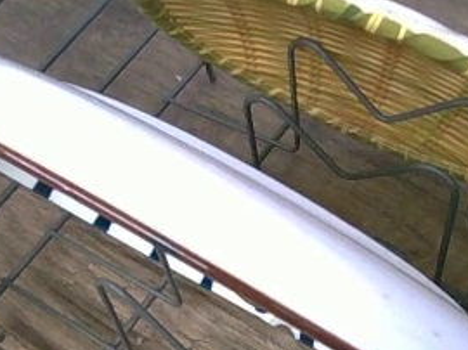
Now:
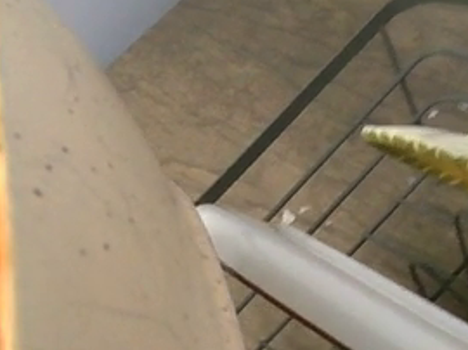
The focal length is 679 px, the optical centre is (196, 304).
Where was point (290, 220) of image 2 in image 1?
hidden
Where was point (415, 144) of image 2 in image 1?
out of view
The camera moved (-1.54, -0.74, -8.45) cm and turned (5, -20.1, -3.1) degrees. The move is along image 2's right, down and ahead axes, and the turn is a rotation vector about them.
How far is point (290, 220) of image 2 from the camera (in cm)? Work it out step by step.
Same point in image 1: hidden, so can't triangulate
Depth by eye ≈ 47.0 cm
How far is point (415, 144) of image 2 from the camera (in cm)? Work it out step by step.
Same point in image 1: out of view, so can't triangulate
Depth by eye ≈ 24.1 cm
